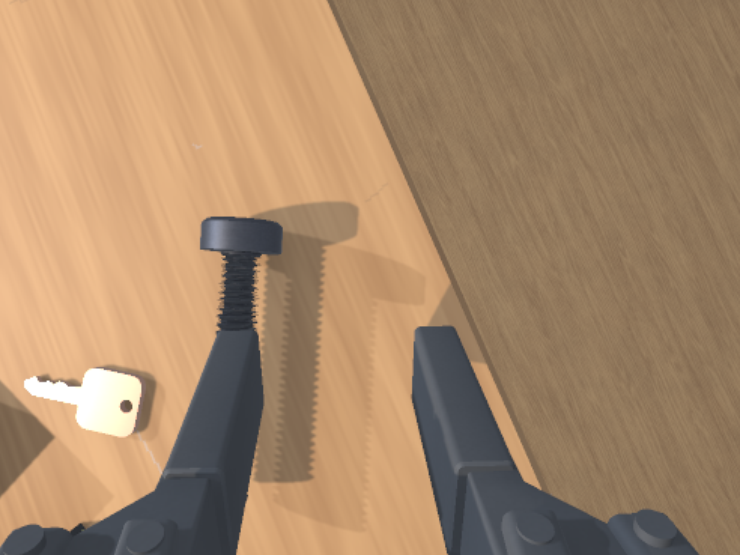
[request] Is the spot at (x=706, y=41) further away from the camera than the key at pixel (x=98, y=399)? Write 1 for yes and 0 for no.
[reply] 1
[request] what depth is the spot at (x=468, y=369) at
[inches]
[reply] It's 4in away.
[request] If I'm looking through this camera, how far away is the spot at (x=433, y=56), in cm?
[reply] The depth is 94cm.
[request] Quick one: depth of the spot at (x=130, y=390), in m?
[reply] 0.16m, roughly.
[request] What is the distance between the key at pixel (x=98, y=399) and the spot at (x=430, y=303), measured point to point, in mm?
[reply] I'd say 105mm.
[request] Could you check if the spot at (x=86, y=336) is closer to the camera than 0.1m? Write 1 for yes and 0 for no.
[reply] 0
